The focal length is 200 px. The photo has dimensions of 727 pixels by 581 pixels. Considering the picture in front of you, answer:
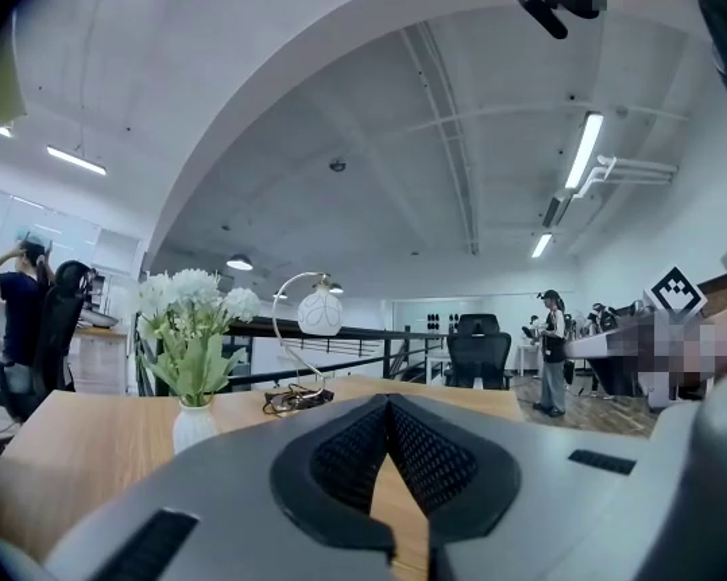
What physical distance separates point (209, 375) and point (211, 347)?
32 millimetres

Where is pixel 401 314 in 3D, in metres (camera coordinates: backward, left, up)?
(-6.185, -1.166, -0.760)

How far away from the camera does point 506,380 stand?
1512 mm

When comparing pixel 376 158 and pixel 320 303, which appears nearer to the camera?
pixel 320 303

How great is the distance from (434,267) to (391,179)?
10.941 ft

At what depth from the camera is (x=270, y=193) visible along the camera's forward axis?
3656mm

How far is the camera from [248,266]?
3.99 meters

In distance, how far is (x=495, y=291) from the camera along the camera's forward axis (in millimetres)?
4872

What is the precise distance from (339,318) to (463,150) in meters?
2.93

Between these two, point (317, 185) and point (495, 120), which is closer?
point (495, 120)

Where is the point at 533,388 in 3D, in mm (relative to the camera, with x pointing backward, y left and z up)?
(-2874, -3201, -1904)

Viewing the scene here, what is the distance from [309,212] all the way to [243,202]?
1442 mm

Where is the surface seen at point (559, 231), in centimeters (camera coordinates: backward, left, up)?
(-315.6, -417.7, 131.5)

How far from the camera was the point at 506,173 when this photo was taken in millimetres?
2525

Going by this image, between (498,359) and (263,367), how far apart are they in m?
8.00

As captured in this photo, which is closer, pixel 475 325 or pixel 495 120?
pixel 475 325

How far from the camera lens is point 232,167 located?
293.3 centimetres

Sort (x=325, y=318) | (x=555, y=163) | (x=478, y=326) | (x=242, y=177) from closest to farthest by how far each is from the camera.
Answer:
(x=325, y=318) → (x=478, y=326) → (x=555, y=163) → (x=242, y=177)

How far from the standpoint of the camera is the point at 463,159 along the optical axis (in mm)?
2365

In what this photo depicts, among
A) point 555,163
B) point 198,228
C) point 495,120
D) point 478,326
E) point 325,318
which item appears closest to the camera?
point 325,318

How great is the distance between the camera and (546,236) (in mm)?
3039

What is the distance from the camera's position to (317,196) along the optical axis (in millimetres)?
3762

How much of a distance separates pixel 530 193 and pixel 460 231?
5.984ft
